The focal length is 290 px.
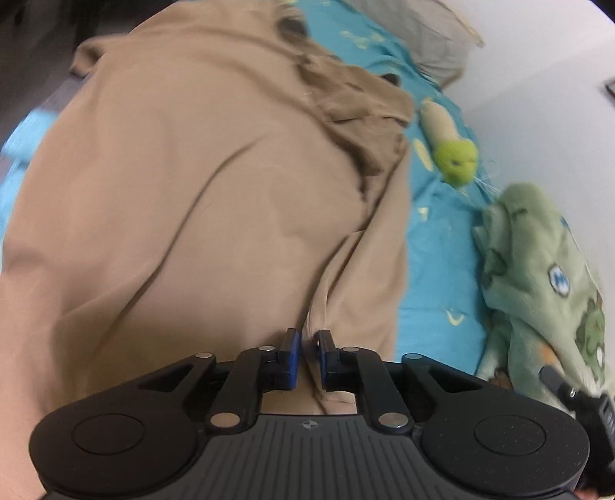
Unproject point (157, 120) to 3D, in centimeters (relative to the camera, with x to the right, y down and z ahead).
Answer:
(-11.1, -10.8, 16.9)

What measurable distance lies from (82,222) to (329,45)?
0.480 m

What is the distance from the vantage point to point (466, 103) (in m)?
1.049

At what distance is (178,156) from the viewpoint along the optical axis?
17.3cm

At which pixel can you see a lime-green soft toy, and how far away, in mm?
[457, 158], 498 mm

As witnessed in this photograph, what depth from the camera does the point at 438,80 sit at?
2.760 ft

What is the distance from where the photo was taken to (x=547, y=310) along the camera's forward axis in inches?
13.08

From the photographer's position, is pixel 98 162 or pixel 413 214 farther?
pixel 413 214

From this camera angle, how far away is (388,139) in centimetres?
33.1

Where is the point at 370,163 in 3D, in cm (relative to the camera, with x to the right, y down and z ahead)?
(6.6, -11.5, 29.7)

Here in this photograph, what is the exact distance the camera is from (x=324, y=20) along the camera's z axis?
434mm

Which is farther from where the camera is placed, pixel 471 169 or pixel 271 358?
pixel 471 169

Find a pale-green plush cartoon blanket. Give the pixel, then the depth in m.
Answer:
(546, 285), 0.339 m

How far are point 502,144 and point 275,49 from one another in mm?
1080

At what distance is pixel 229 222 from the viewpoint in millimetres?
187

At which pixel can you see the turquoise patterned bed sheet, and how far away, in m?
(434, 269), 0.329 m

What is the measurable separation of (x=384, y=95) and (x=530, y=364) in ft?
1.551

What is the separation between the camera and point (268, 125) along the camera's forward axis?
23.3 centimetres

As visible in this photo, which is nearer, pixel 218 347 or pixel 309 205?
pixel 218 347

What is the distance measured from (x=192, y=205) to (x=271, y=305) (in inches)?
3.33
